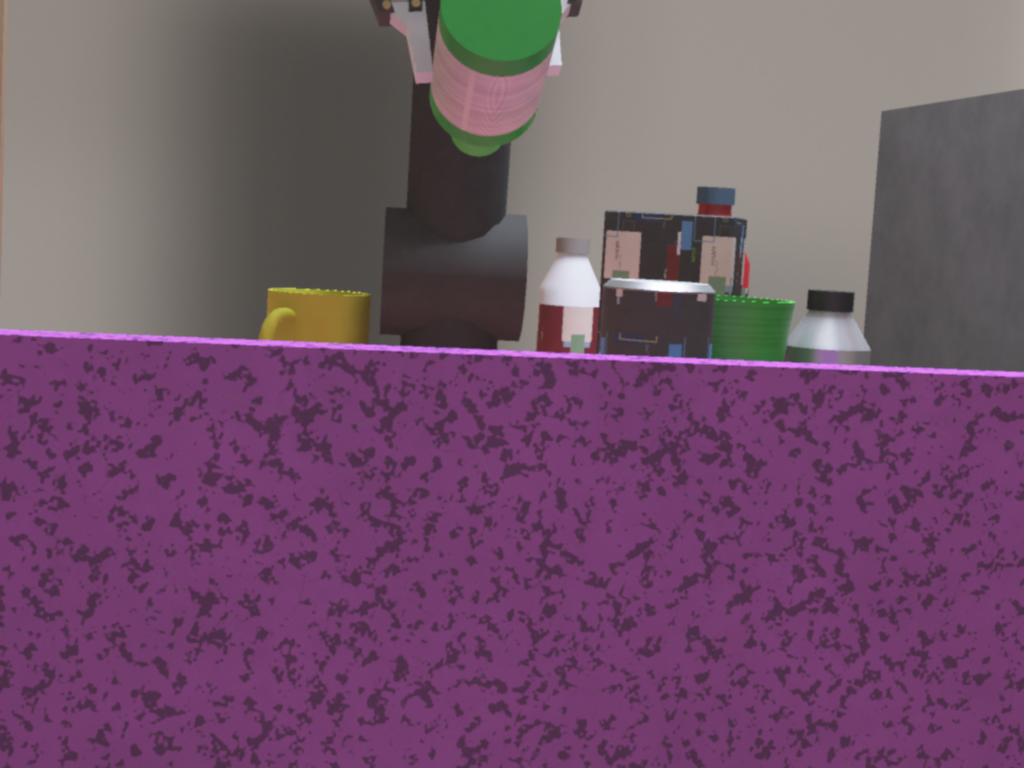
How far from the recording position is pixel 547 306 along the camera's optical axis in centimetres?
131.7

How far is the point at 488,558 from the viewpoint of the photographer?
495 millimetres

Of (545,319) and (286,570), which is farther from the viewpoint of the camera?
(545,319)

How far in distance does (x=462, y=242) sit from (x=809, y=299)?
25.2cm

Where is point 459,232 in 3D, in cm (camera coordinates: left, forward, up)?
(3.7, 108.0, 10.8)

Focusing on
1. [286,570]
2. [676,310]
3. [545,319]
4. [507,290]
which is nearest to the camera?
[286,570]

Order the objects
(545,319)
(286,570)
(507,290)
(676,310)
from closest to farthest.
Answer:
(286,570) < (676,310) < (507,290) < (545,319)

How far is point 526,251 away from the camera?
42.66 inches

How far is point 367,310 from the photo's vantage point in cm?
114.2

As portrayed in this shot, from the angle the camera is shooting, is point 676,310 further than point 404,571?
Yes

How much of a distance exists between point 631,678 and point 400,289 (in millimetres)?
604

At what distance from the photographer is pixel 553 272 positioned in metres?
1.32

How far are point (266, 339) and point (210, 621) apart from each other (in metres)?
0.62

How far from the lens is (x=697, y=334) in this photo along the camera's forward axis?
0.87m

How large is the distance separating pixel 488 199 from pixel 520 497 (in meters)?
0.61

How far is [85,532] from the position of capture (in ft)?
1.54

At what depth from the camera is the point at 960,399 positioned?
0.52m

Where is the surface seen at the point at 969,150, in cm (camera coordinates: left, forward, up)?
(-49.2, 163.2, 25.1)

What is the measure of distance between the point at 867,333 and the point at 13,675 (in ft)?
5.00

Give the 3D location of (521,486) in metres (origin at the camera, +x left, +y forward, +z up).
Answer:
(-0.003, 0.494, -0.033)

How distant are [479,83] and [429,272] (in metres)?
0.35

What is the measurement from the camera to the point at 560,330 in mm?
1311

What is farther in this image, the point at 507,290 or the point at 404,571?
the point at 507,290
